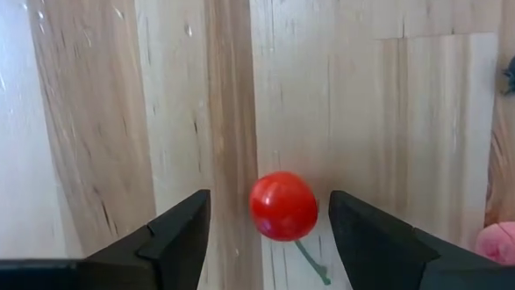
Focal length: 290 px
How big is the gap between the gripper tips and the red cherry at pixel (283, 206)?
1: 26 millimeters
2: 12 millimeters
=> 2: 12 millimeters
